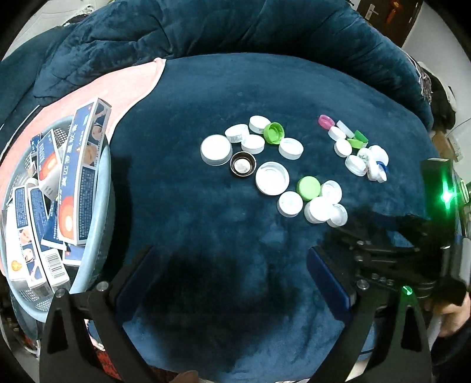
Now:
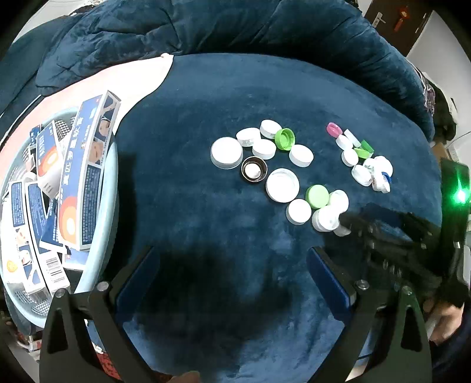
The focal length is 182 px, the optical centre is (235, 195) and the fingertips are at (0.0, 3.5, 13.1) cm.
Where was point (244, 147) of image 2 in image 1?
[233, 143]
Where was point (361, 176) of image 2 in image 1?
[355, 166]
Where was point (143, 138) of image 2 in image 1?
[137, 141]
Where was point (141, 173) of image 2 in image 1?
[135, 175]
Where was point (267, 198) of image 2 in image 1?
[256, 191]
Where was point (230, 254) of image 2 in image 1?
[221, 248]
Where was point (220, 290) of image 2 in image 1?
[211, 284]
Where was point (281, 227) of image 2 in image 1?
[272, 220]
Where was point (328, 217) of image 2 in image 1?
[320, 208]
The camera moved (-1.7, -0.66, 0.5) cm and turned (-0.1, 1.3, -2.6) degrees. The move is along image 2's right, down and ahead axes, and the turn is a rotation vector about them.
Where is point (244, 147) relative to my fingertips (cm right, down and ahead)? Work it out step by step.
Match in image 1: (233, 143)
Lens distortion: small
With the camera's turn undone = (233, 143) rotated by (0.1, -1.3, 2.6) degrees = (231, 143)
Disparity in x = 231 − 244 = -13 px
Pixels from centre = 231 − 235 = -4 px
Depth = (focal length × move right − pixels from centre × move ahead) ÷ disparity = (182 × (-1.7) − (-4) × 0.5) ÷ (-13) = (-309.4 − (-2)) ÷ (-13) = -307.4 ÷ (-13) = 23.6 cm
Right of the camera ≈ 1.3 cm
Down from the camera ≈ -6.4 cm
From the fingertips = (right, down, depth) − fingertips = (1.3, -6.4, 23.6) − (0.0, 3.5, 13.1) = (1.3, -9.9, 10.5) cm
If I closed now, would that point be between the fingertips? no
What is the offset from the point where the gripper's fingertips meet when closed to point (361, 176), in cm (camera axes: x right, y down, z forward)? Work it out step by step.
Match in image 1: (355, 166)
Lens distortion: too large to triangulate
Depth ≈ 23.3 cm
Right of the camera ≈ 19.8 cm
Down from the camera ≈ -2.9 cm
From the fingertips = (right, down, depth) − fingertips = (19.8, -2.9, 23.3) − (0.0, 3.5, 13.1) = (19.8, -6.4, 10.2) cm
If I closed now, would that point be between the fingertips? no
